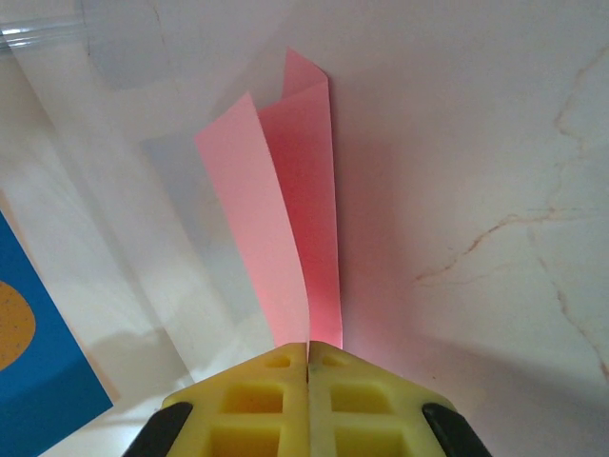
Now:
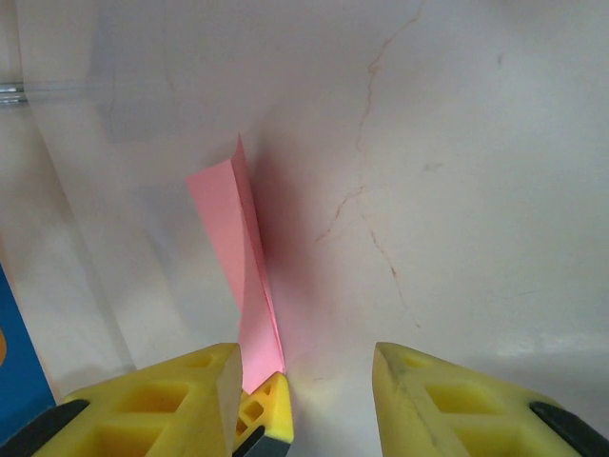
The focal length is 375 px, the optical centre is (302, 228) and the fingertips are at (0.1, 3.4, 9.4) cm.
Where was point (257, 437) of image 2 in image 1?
out of view
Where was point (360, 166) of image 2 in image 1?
[560, 168]
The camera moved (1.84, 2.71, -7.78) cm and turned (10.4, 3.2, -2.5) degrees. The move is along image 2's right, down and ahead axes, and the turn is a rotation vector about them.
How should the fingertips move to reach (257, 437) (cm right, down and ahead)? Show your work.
In image 1: out of view, so can't triangulate
Depth ≈ 20.4 cm
Right of the camera = (x − centre x) × depth / focal length = (257 − 302) × 20.4 / 375 = -2.4 cm
Down from the camera = (y − centre y) × depth / focal length = (437 − 228) × 20.4 / 375 = 11.4 cm
From the fingertips = (right, down, depth) − fingertips = (-2.4, 11.4, 20.4) − (0.1, 3.4, 9.4) = (-2.5, 8.0, 11.0) cm
Between the fingers? no
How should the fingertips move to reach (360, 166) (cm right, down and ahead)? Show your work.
In image 1: (560, 168)
Lens distortion: small
Corrected for the turn = (560, 168) rotated by (-10.4, -3.2, 2.5) degrees = (529, 248)
Parallax in x = 529 − 360 = 169 px
Pixels from centre = 529 − 302 = 227 px
Depth = (focal length × move right − pixels from centre × move ahead) / parallax = (375 × 1.84 − 227 × (-7.78)) / 169 = (690 − (-1766.06)) / 169 = 2456.06 / 169 = 14.5 cm
Right of the camera = (x − centre x) × depth / focal length = (360 − 302) × 14.5 / 375 = 2.2 cm
Down from the camera = (y − centre y) × depth / focal length = (166 − 228) × 14.5 / 375 = -2.4 cm
From the fingertips = (right, down, depth) − fingertips = (2.2, -2.4, 14.5) − (0.1, 3.4, 9.4) = (2.1, -5.8, 5.1) cm
Between the fingers? no
